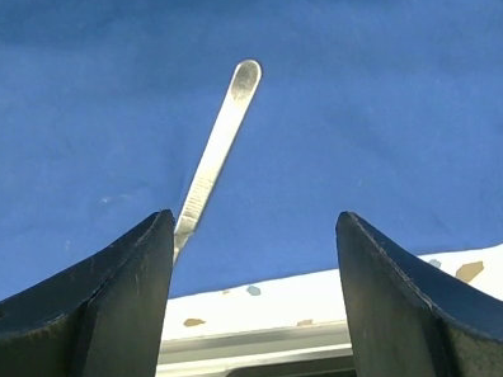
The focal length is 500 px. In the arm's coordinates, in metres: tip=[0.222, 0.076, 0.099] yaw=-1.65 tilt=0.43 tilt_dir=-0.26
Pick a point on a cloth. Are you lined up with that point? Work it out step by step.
Cloth: at (55, 9)
Going straight down, the gripper lands at: (240, 120)
Gap right in the picture ≈ -0.069 m
Gap up in the picture ≈ 0.052 m
Picture right, in the arm's axes = (cos(yaw), sin(yaw)) = (cos(-1.65), sin(-1.65)) = (-0.079, -0.997)
Picture up, in the arm's axes = (-sin(yaw), cos(yaw)) = (0.997, -0.079)
Move = gap right × picture right + gap up × picture up = -0.069 × (-0.079, -0.997) + 0.052 × (0.997, -0.079) = (0.057, 0.065) m
Goal = tip + move = (0.222, 0.076) + (0.057, 0.065) = (0.279, 0.141) m
Length of the move = √(0.057² + 0.065²) = 0.086 m
Lined up (within 0.02 m)? 0.086 ≥ 0.02, so no
